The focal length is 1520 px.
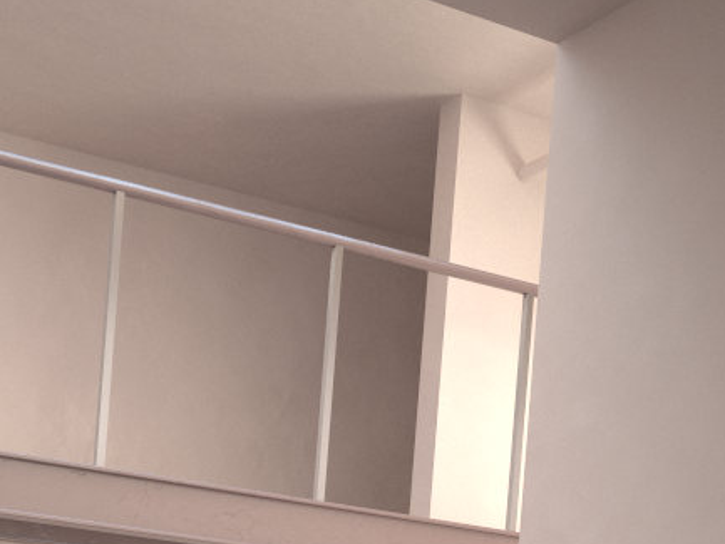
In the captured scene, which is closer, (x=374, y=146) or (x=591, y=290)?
(x=591, y=290)

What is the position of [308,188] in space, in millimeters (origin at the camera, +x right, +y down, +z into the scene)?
(-288, -415, 8493)

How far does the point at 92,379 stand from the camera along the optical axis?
312 inches

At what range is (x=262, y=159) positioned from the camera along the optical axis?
26.8 feet

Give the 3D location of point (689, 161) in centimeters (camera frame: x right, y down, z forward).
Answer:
(35, -11, 178)

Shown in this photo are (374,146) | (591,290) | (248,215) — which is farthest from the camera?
(374,146)

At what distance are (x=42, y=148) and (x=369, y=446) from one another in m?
2.36

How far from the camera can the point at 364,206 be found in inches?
343

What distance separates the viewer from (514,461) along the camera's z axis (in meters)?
6.05

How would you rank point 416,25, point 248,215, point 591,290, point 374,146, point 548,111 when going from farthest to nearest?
point 374,146, point 548,111, point 416,25, point 248,215, point 591,290

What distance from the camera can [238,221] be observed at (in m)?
5.63

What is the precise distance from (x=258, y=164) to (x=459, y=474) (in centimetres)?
216

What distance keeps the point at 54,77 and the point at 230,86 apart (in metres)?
0.80

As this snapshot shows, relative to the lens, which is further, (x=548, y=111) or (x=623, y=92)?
(x=548, y=111)

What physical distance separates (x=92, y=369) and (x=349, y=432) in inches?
61.0

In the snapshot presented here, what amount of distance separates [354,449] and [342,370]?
1.43 feet

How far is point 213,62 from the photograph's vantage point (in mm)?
7121

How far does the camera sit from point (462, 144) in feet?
23.8

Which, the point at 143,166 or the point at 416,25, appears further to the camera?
the point at 143,166

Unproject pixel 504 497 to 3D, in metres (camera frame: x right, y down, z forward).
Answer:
(0.65, 0.99, 6.99)

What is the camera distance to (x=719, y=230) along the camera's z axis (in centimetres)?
171

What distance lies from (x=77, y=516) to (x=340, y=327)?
385 cm

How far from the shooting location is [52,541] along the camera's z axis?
5.69 m
